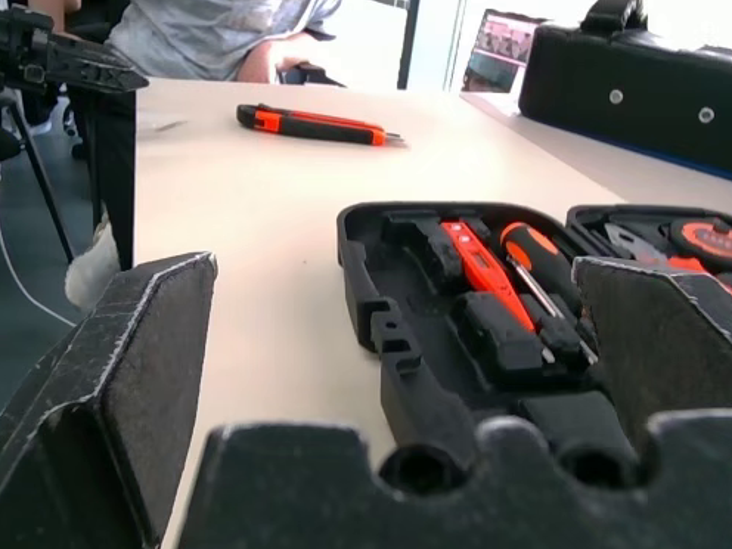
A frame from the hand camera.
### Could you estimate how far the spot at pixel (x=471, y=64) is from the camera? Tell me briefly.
Roughly 105.2cm.

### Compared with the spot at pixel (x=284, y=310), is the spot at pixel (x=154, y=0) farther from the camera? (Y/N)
Y

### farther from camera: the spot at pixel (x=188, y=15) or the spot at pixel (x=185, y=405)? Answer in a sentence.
The more distant is the spot at pixel (x=188, y=15).

